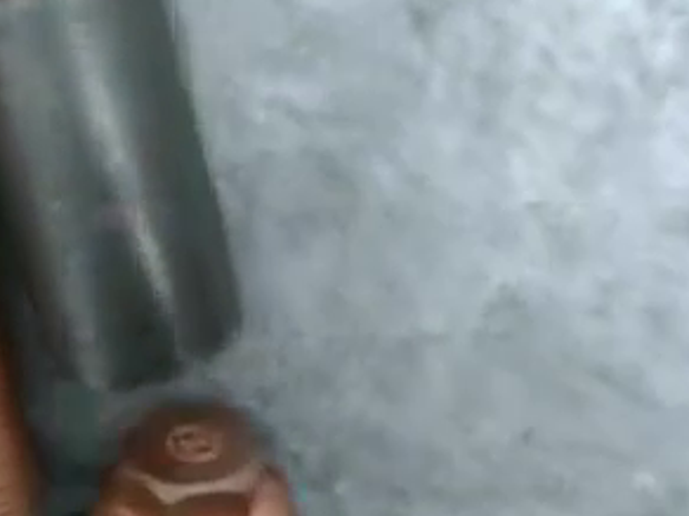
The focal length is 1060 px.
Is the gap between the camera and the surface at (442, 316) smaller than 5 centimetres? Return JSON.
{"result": false}
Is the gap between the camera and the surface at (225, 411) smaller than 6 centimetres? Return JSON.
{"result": false}
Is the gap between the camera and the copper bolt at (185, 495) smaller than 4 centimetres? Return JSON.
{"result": false}
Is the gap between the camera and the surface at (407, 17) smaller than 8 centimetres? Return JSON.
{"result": false}
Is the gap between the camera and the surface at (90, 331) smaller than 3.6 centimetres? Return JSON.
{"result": false}
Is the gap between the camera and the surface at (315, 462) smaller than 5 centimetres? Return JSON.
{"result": false}
